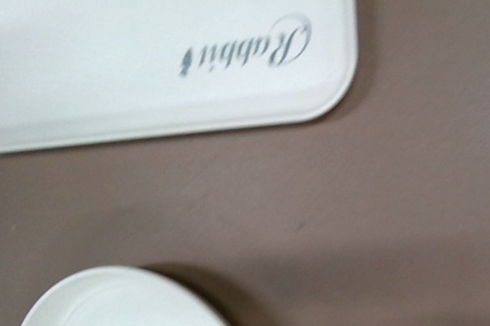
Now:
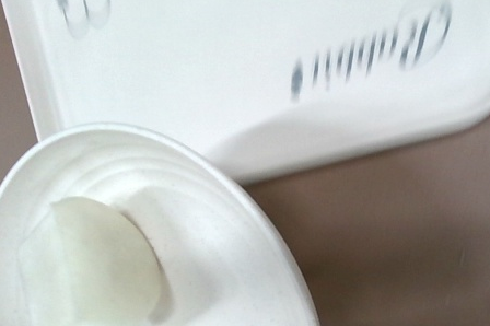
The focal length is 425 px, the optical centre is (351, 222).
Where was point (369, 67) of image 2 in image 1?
[245, 61]
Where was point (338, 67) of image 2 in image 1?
[221, 56]
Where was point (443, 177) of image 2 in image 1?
[290, 159]
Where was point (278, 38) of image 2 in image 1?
[177, 24]
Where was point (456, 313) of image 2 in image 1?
[286, 269]
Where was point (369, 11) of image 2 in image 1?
[250, 17]
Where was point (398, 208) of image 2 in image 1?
[253, 178]
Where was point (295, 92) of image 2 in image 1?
[184, 70]
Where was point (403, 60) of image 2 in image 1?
[271, 60]
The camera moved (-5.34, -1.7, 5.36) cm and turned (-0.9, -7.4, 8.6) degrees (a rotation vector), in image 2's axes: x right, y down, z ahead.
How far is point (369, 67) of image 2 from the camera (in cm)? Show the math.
In image 1: (245, 61)
Lens distortion: small
With the camera's turn undone = (245, 61) rotated by (0.9, 7.4, -8.6) degrees = (278, 71)
Shift in x = 278 - 369 = -91 px
Pixels from centre = 278 - 351 = -73 px
Depth = (focal length * move right - pixels from centre * move ahead) / shift = (425 * (-5.34) - (-73) * 5.36) / (-91) = (-2269.5 - (-391.28)) / (-91) = -1878.22 / (-91) = 20.6 cm
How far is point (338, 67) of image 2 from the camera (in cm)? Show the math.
In image 1: (221, 56)
Lens distortion: small
With the camera's turn undone = (221, 56) rotated by (0.9, 7.4, -8.6) degrees = (255, 71)
Shift in x = 255 - 338 = -83 px
Pixels from centre = 255 - 351 = -96 px
Depth = (focal length * move right - pixels from centre * move ahead) / shift = (425 * (-5.34) - (-96) * 5.36) / (-83) = (-2269.5 - (-514.56)) / (-83) = -1754.94 / (-83) = 21.1 cm
